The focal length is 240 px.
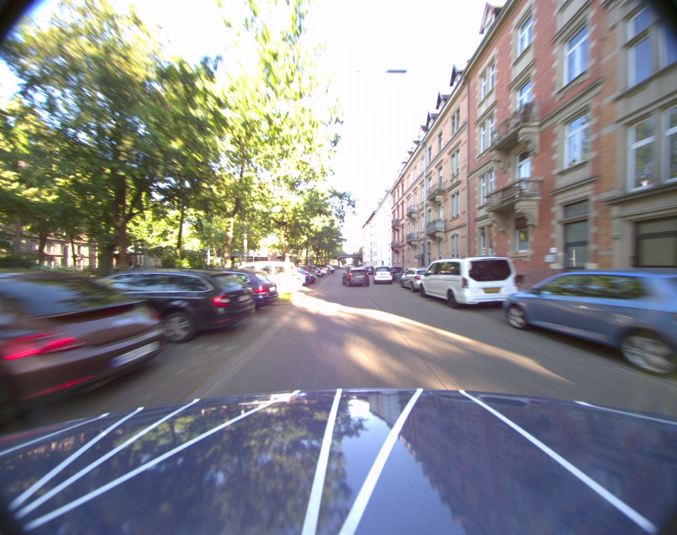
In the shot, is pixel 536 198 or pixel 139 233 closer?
pixel 536 198

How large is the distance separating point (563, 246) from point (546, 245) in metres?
0.74

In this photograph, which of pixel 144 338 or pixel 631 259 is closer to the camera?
pixel 144 338

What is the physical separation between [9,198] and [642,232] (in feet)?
93.3

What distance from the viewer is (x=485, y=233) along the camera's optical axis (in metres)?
16.3

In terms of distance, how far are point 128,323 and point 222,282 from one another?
2340mm

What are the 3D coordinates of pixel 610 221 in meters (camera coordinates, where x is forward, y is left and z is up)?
(8.67, -9.85, 1.77)

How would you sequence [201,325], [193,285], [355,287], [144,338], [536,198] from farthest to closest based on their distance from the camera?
1. [355,287]
2. [536,198]
3. [193,285]
4. [201,325]
5. [144,338]

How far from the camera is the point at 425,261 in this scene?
27854 millimetres

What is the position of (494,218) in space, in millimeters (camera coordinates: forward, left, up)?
(14040, -9139, 3053)

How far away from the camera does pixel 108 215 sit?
40.9ft

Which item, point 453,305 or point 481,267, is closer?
point 481,267

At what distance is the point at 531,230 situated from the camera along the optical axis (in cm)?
1231

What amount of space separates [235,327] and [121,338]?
220 centimetres

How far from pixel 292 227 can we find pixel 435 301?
15041mm

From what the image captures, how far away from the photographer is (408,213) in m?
32.8

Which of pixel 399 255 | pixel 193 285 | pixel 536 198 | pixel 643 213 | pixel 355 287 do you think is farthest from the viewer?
pixel 399 255

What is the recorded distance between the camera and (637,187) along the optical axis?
28.4 ft

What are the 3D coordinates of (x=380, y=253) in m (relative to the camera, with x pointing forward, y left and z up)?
(61.75, -10.47, 4.32)

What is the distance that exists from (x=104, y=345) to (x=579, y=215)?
1519 cm

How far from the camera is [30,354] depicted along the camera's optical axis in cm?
225

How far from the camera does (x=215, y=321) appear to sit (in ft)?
15.3

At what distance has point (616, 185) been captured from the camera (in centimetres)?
845
